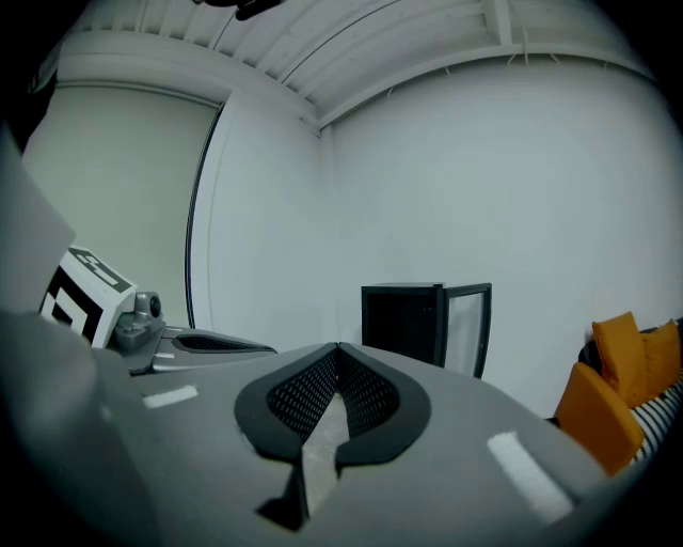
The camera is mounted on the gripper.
**How far back from the lens is the surface at 415,224?**
Depth: 100 cm.

**Is the surface at 404,272 less than 69 cm away from where the picture was taken? Yes or no?**
no

**Point to a fridge, then give the depth in cm.**
411,321, 84 cm

